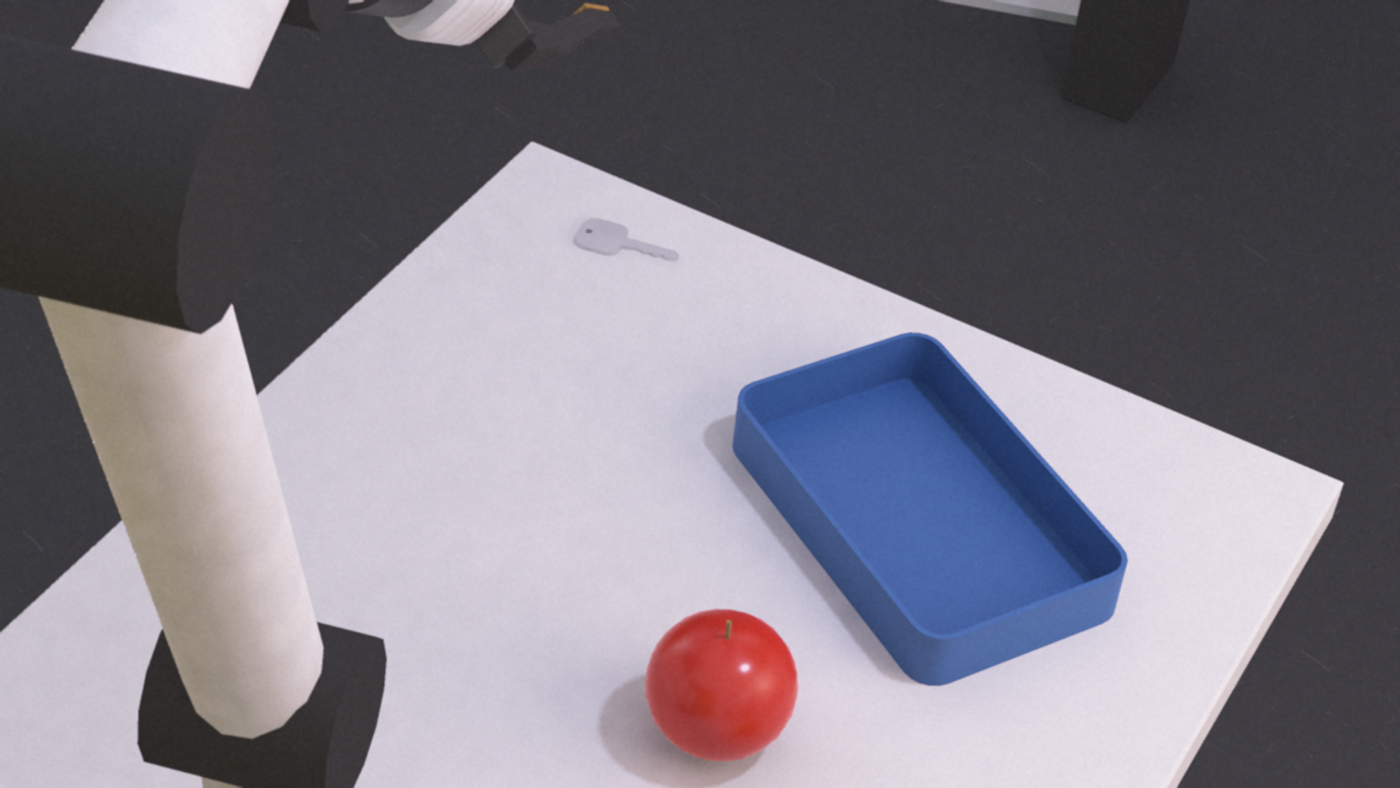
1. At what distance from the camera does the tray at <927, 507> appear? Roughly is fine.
Approx. 1.4m.
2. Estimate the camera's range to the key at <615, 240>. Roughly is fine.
Approx. 1.5m.
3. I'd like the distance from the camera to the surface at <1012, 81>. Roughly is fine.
Approx. 2.7m.
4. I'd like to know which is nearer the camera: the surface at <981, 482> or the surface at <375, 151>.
The surface at <981, 482>.
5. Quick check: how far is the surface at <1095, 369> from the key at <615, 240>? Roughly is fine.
Approx. 1.0m.
